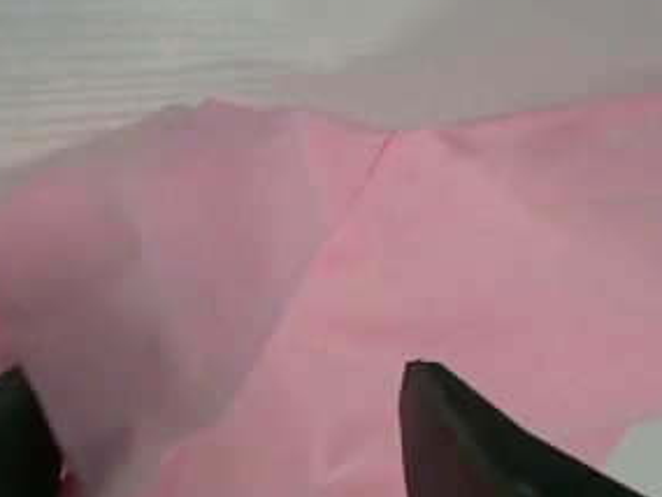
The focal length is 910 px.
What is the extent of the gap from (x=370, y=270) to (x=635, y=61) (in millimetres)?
180

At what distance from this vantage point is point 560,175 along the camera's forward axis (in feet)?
0.975

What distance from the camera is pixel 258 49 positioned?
0.269m

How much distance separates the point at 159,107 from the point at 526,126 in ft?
0.385

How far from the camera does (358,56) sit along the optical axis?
0.292 meters

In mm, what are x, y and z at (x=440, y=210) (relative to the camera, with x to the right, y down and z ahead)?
(32, -11, 276)

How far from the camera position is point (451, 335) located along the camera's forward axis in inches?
11.24

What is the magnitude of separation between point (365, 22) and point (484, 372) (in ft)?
0.387

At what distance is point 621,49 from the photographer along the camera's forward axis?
374 millimetres

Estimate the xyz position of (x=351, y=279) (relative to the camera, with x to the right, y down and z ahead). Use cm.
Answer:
(0.6, 0.9, 26.2)

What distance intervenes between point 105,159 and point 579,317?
16.4 centimetres

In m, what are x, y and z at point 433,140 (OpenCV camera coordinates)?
(0.030, -0.032, 0.276)

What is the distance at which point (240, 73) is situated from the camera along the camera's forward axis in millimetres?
266

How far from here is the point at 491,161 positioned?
286mm

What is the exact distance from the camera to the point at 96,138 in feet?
0.785

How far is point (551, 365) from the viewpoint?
0.305 meters
